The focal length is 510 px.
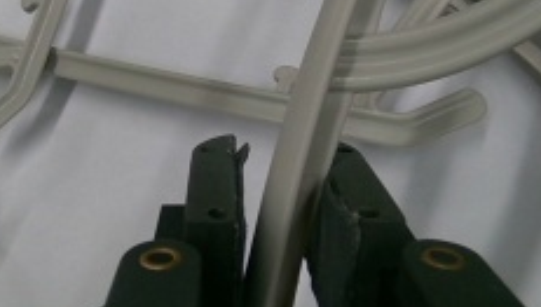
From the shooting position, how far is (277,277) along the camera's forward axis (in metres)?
0.086

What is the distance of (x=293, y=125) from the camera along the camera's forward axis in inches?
3.42

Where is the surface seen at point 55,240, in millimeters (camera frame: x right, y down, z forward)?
(-79, 32, 179)

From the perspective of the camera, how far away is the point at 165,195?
0.177 metres

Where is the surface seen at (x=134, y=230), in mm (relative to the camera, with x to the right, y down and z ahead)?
(-48, 27, 175)

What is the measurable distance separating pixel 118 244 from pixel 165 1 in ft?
0.322

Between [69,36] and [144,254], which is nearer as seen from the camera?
[144,254]

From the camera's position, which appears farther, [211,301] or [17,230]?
[17,230]

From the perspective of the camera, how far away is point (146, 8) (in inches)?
7.95

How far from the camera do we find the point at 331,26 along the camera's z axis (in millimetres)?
83

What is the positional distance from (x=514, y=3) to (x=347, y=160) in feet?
0.124

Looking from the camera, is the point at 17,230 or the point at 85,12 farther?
the point at 85,12

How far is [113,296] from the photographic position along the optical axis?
0.064 m

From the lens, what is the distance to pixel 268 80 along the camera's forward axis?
0.183m

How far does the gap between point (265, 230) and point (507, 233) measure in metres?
0.098

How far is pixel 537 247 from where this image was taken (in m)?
0.153

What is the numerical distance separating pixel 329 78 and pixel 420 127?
8.2 centimetres

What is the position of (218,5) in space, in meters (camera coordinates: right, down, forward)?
(-0.020, -0.057, 0.196)

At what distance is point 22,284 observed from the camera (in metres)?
0.176

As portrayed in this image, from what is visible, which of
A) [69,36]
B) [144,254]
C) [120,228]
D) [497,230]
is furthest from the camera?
[69,36]

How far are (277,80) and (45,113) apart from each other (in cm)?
9.4

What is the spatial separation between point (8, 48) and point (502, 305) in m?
0.199

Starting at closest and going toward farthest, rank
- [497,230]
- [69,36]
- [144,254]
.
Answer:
[144,254] → [497,230] → [69,36]
